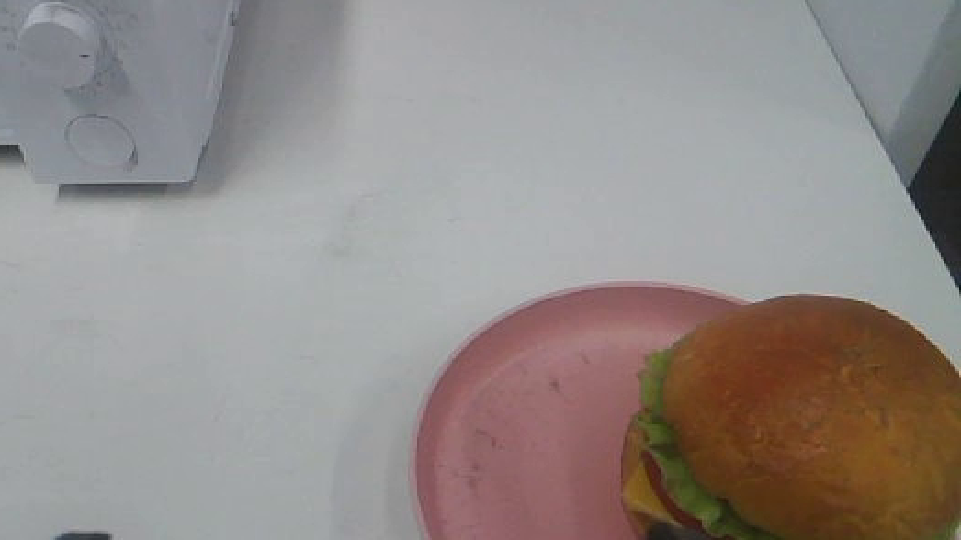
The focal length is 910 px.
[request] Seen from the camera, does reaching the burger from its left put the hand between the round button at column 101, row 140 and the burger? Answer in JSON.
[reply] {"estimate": "yes"}
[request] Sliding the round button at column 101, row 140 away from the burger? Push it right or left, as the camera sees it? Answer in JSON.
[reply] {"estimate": "left"}
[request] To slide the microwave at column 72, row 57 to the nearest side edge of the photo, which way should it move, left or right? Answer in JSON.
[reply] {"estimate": "left"}
